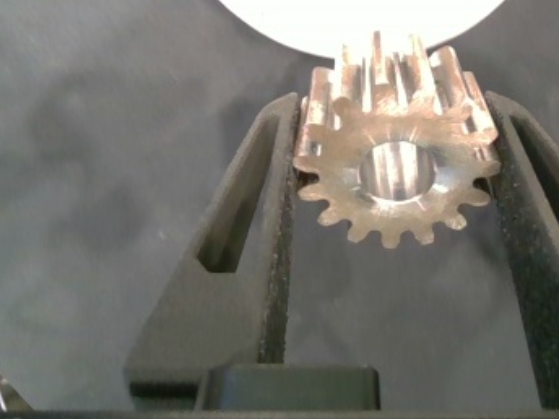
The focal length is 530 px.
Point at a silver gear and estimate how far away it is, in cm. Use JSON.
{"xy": [395, 137], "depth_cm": 10.0}
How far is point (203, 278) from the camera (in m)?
0.074
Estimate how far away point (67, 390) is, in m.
0.252
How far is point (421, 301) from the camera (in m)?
0.228
